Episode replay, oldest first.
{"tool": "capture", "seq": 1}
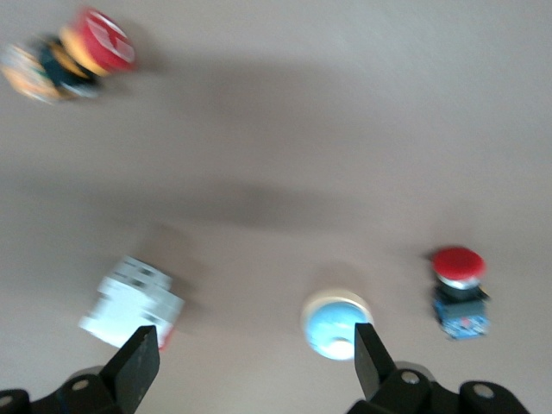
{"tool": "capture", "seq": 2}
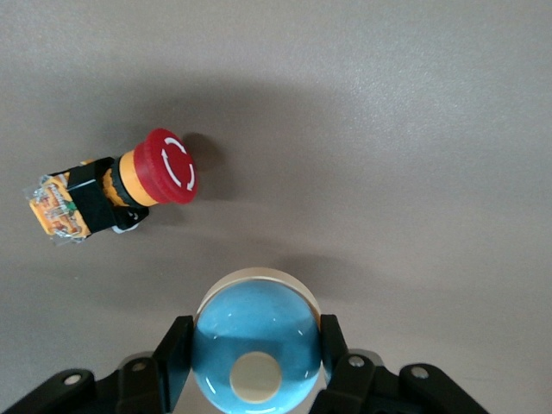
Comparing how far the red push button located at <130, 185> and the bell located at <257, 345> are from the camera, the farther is the red push button.
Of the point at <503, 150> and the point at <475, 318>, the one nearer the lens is the point at <503, 150>.
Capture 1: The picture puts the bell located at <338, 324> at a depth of 0.291m.
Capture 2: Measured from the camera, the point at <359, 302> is 0.202m away.
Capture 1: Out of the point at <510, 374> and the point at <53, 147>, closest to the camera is the point at <53, 147>.
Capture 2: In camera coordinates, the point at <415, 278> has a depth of 0.195m.
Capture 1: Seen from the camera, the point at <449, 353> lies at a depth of 0.335m.
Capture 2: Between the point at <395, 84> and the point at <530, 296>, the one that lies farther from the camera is the point at <530, 296>.
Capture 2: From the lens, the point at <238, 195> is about 0.188m away.
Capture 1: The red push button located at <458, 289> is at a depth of 0.270m.
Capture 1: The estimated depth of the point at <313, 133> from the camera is 0.257m.
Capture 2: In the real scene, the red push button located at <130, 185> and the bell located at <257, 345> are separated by 0.093m, point to point.
